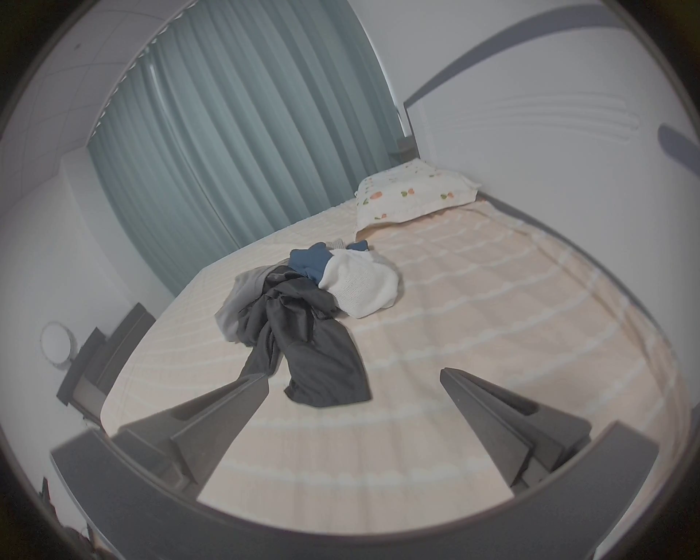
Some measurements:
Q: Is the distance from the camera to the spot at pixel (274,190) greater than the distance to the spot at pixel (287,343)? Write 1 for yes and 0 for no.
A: 1
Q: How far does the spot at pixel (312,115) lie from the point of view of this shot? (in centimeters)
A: 107 cm.
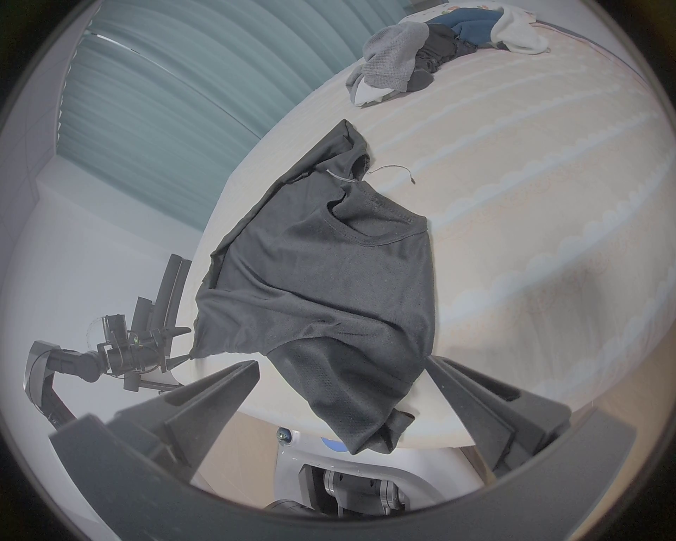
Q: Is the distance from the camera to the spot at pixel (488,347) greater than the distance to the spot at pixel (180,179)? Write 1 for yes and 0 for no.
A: 0
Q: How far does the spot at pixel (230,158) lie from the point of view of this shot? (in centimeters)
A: 140 cm.
